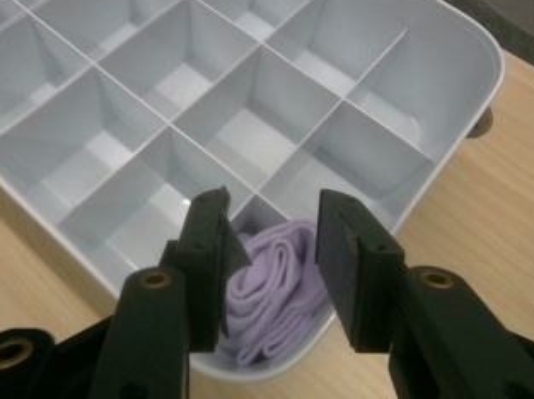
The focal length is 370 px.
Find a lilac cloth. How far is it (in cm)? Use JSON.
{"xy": [277, 297], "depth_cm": 15.6}
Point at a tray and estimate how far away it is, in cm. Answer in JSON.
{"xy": [127, 99], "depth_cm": 22.0}
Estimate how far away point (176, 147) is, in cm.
22.1
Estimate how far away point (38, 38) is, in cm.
24.6
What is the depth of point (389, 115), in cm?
27.6
